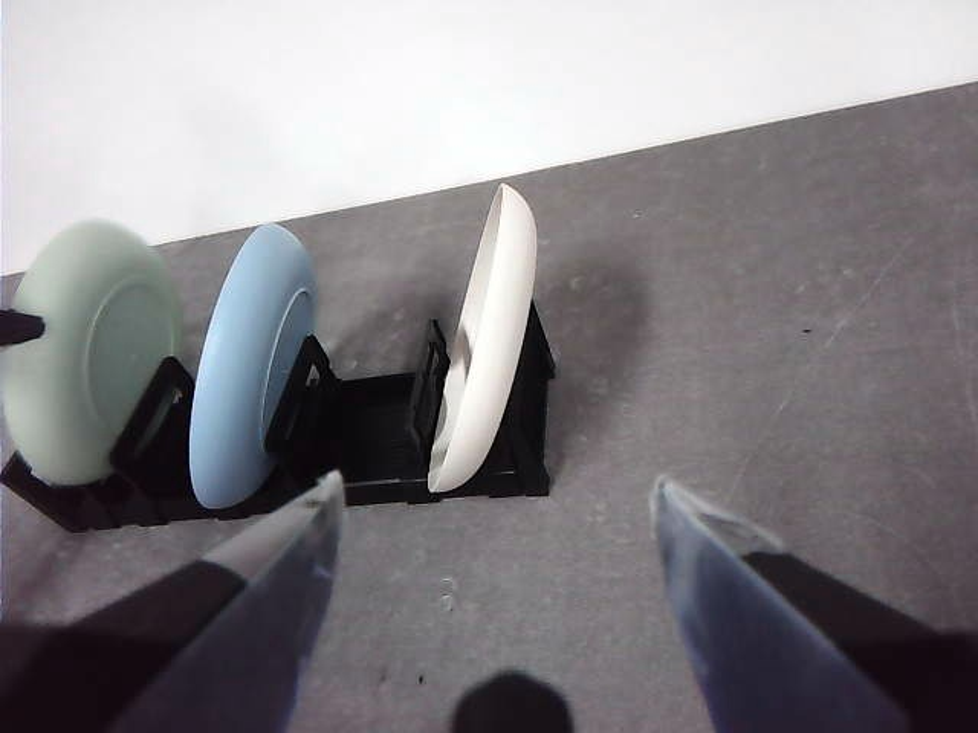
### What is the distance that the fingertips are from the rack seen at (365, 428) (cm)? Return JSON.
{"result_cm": 43.0}

